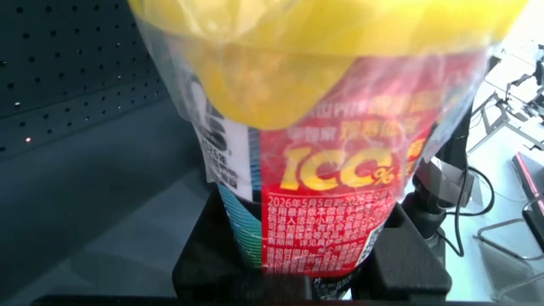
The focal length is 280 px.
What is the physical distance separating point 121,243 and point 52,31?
0.773ft

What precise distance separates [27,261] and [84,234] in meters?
0.047

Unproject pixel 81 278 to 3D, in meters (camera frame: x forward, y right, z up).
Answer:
(0.252, -0.176, -0.113)

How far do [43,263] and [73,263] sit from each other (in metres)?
0.023

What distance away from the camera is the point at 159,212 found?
333 millimetres

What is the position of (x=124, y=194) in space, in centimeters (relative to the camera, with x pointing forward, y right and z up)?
(33.3, -17.8, -4.6)

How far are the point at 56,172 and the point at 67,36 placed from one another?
0.155 metres

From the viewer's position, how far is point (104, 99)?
390 millimetres

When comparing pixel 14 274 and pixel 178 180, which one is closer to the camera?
pixel 14 274

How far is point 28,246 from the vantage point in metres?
0.256

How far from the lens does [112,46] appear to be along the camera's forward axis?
355 millimetres

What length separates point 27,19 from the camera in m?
0.265

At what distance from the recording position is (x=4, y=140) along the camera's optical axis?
0.305 meters

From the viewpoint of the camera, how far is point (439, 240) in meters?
0.532

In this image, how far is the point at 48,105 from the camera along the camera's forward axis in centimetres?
32.6

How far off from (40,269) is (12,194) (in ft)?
0.310

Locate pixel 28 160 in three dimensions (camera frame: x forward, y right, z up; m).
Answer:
(0.320, -0.285, -0.005)

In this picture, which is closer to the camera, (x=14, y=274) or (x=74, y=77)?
(x=14, y=274)

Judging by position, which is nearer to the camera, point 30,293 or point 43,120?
point 30,293

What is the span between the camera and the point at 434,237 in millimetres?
530

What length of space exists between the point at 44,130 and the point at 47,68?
0.080 meters
